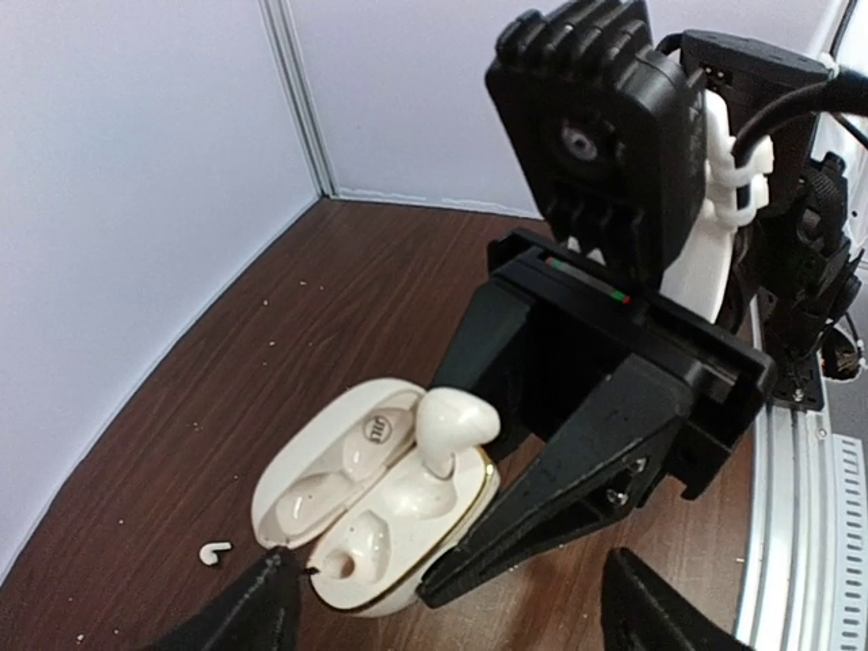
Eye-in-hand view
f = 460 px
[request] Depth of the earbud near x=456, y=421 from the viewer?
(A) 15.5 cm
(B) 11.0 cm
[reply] B
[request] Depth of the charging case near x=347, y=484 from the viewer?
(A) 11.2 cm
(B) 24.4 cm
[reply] A
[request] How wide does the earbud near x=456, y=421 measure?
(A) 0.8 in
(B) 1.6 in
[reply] A
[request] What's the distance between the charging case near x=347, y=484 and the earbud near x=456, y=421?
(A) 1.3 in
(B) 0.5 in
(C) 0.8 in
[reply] A
